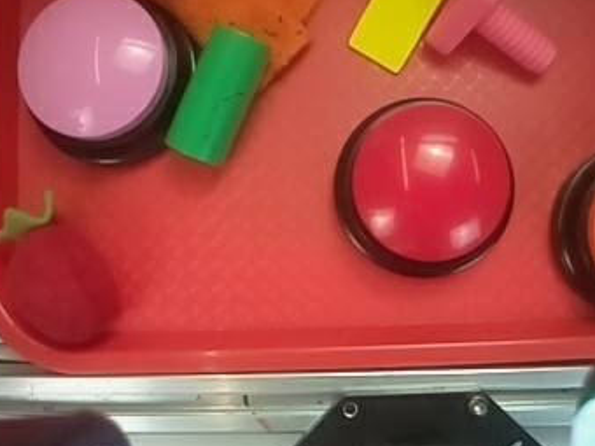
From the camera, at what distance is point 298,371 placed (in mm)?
288

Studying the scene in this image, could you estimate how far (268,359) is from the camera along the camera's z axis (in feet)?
0.928

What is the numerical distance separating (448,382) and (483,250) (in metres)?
0.067

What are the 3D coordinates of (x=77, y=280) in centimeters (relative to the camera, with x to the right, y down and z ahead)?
(-9.9, 2.6, 26.7)

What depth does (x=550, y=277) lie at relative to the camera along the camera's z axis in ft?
0.926

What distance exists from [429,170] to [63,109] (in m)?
0.173

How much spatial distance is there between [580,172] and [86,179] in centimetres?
25.3

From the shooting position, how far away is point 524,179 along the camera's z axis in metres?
0.287

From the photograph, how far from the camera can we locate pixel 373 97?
0.297 metres

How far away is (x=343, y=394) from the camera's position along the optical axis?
28.5 cm

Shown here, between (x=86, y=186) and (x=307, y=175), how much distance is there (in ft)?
0.374

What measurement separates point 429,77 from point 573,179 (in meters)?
0.090

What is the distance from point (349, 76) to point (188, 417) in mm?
192

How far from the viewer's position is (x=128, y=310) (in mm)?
302

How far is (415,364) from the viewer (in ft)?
0.902

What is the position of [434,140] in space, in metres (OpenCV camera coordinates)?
(0.063, -0.038, 0.263)

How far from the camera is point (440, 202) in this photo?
263mm

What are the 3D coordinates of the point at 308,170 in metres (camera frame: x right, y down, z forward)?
(0.005, -0.027, 0.297)
